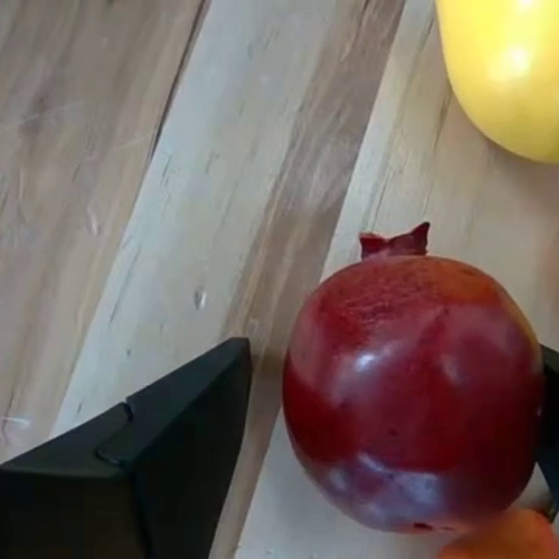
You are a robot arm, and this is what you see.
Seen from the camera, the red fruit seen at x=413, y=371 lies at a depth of 7 cm.
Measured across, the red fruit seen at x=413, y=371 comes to 5 cm.
